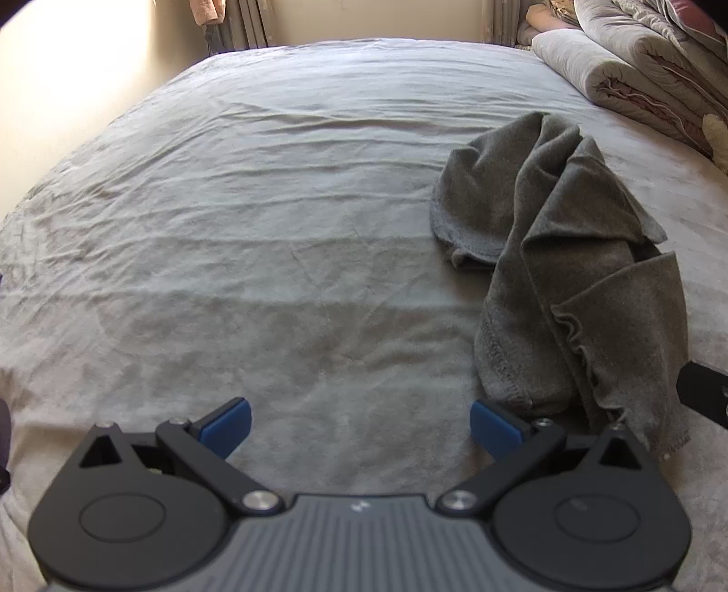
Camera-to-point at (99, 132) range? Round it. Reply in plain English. 69 centimetres or so.
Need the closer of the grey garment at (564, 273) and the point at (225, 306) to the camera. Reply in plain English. Closer: the grey garment at (564, 273)
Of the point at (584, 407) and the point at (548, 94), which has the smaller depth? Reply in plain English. The point at (584, 407) is the nearer one.
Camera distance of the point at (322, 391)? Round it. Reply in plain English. I'd estimate 17 centimetres.
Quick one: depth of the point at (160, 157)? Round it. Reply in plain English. 41 centimetres or so.
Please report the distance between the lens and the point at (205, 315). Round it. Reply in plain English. That's 21 centimetres.
